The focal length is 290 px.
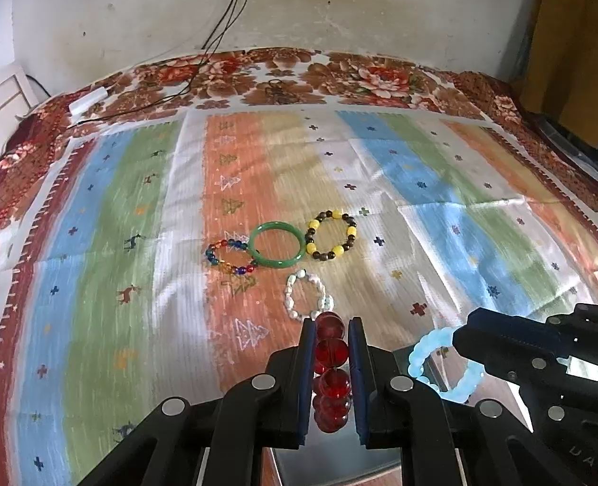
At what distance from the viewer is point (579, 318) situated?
0.097 meters

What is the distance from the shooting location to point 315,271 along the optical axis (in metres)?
0.351

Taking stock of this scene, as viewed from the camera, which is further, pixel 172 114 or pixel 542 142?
pixel 542 142

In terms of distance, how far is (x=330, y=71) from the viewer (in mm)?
829

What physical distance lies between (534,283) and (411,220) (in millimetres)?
231

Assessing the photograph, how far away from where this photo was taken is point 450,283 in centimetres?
34.0

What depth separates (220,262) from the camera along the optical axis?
351 mm

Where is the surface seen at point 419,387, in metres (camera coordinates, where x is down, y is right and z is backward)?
(0.040, 0.033, -0.069)

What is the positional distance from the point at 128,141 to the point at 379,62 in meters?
0.846

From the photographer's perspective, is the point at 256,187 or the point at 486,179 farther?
the point at 486,179

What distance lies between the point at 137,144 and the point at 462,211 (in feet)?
2.182

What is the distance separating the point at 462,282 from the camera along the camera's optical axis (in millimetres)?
344

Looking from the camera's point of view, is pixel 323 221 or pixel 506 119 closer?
pixel 323 221

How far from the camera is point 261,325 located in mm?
297

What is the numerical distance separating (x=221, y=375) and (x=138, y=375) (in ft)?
0.293

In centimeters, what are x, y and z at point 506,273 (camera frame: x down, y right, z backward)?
(4.4, 31.2, -35.9)

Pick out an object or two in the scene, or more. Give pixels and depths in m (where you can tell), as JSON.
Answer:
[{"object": "yellow-and-dark bead bracelet", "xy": [332, 234]}, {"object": "white pearl bracelet", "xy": [308, 298]}, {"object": "multicoloured bead bracelet", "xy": [230, 258]}, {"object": "red bead bracelet", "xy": [330, 374]}, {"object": "shiny metal tin", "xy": [327, 466], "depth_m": 0.196}, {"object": "green bangle", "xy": [277, 245]}]

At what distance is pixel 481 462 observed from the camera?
0.043 m
